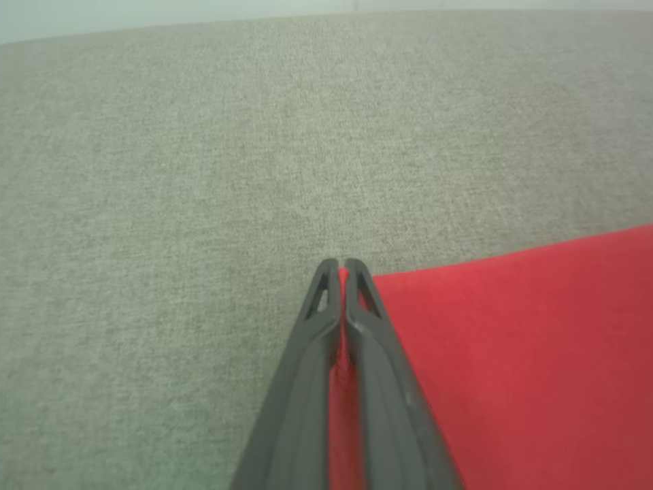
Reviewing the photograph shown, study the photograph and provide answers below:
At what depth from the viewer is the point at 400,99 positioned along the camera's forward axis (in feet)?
0.536

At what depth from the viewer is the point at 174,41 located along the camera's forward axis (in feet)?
0.660

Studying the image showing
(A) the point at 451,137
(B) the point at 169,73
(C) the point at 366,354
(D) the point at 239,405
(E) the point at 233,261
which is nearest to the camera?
(C) the point at 366,354

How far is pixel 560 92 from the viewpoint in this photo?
16.8 cm

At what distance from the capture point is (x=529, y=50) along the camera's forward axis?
0.192 meters

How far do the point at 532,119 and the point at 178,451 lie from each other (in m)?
0.196

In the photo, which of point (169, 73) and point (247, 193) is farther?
point (169, 73)

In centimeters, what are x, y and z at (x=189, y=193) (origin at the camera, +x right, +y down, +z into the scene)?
(-5.5, -2.1, 13.4)

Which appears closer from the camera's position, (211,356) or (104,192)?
(211,356)

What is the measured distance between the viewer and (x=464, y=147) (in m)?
0.145

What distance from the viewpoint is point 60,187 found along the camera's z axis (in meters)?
0.138

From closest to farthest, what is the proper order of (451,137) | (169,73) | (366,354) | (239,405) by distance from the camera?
(366,354) → (239,405) → (451,137) → (169,73)

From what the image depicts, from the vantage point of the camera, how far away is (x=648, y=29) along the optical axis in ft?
0.710

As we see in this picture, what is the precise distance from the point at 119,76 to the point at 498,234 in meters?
0.206

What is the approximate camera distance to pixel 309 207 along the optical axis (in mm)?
129

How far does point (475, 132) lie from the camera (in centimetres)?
15.1

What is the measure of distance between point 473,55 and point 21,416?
0.256 m

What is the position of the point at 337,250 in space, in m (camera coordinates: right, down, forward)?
(0.004, 0.002, 0.119)

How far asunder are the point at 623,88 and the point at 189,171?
0.229 meters

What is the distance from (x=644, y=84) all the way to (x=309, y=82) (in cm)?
18.7

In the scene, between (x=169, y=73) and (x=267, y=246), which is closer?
(x=267, y=246)

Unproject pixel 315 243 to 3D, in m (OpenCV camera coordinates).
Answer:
(-0.004, 0.000, 0.120)

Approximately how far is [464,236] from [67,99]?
0.206 meters
